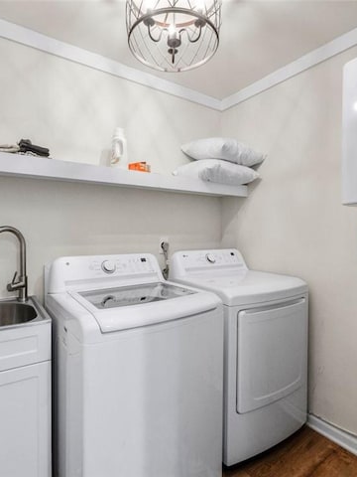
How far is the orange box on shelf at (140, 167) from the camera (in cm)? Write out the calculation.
Edges: (127, 164), (150, 167)
Actual span ≈ 15.4 cm
Apparent span = sqrt((150 - 127)^2 + (167 - 164)^2) = 23 px
Focal length ≈ 290 px
Depth = focal length * actual span / apparent span = 290 * 15.4 / 23 = 194.2 cm
